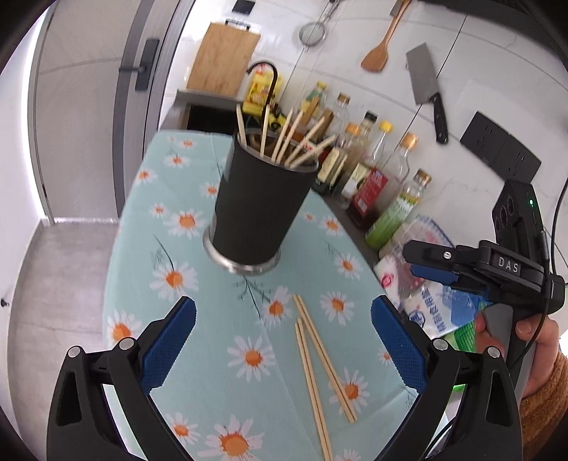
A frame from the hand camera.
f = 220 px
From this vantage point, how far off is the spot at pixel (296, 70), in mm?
866
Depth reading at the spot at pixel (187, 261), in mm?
271
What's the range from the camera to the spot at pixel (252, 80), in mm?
853
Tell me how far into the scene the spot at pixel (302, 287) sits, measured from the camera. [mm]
317
